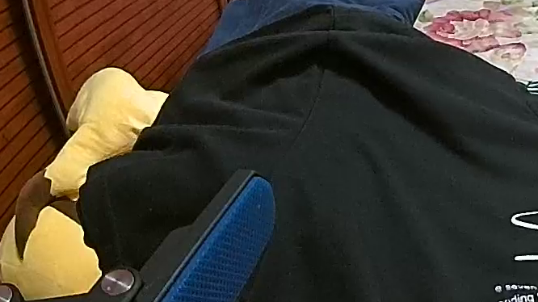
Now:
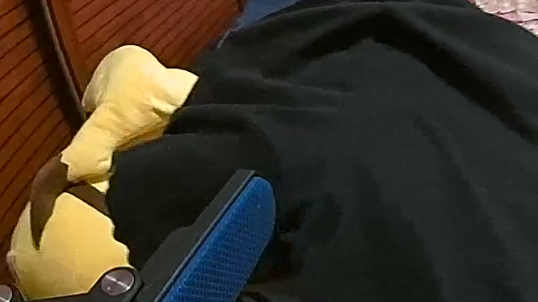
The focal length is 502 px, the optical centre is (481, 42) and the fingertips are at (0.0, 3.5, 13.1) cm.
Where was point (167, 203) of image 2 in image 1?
[142, 216]
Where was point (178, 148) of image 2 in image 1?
[147, 166]
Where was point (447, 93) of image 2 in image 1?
[390, 118]
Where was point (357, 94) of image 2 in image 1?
[304, 118]
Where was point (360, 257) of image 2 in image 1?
[293, 271]
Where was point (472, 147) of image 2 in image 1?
[411, 169]
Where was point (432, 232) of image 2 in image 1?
[362, 248]
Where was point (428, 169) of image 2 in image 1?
[363, 190]
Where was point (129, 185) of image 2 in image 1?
[105, 200]
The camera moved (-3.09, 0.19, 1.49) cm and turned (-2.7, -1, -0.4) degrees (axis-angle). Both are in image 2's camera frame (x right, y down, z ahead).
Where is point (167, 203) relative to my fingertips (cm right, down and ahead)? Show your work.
Match in image 1: (142, 216)
Lens distortion: too large to triangulate
Depth by eye ≈ 19.7 cm
Right of the camera ≈ -15.0 cm
Down from the camera ≈ 7.7 cm
Offset = (right, down, depth) − fingertips = (-15.0, 7.7, 19.7) − (0.0, 3.5, 13.1) = (-15.0, 4.2, 6.6) cm
Would the fingertips close on that exact spot? no
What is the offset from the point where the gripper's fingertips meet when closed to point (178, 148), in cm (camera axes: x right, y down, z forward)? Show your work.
Match in image 1: (147, 166)
Lens distortion: too large to triangulate
Depth by eye ≈ 21.2 cm
Right of the camera ≈ -15.0 cm
Down from the camera ≈ 5.3 cm
Offset = (right, down, depth) − fingertips = (-15.0, 5.3, 21.2) − (0.0, 3.5, 13.1) = (-15.0, 1.8, 8.1) cm
Would the fingertips close on that exact spot? no
